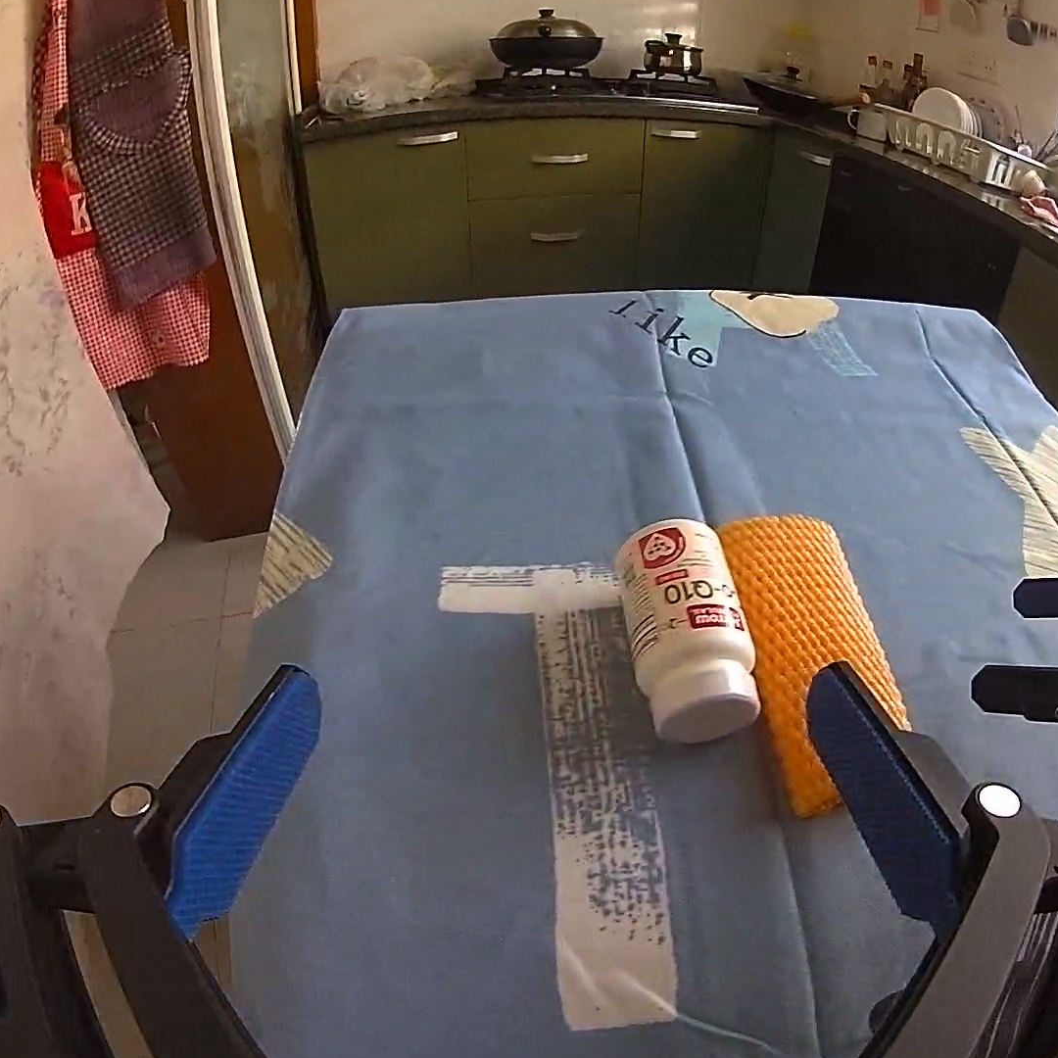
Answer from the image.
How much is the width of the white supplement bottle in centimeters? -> approx. 4.4cm
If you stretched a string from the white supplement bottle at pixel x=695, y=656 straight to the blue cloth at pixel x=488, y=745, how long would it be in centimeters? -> approx. 8.7cm
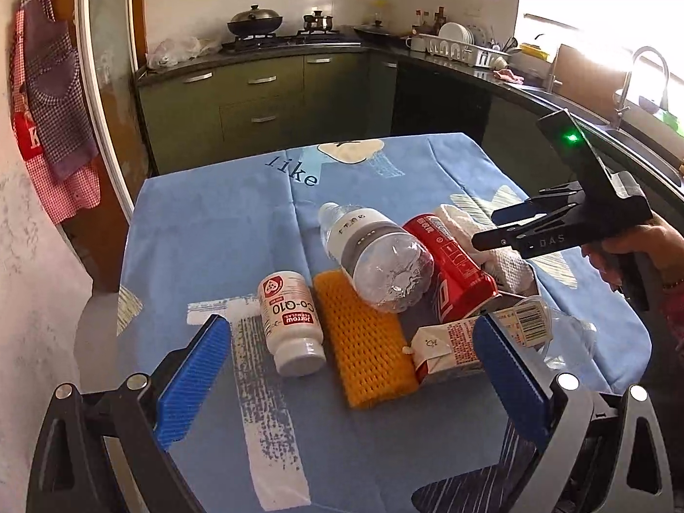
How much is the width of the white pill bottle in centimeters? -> approx. 4.4cm
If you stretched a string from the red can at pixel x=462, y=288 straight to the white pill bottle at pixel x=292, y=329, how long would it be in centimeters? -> approx. 13.8cm
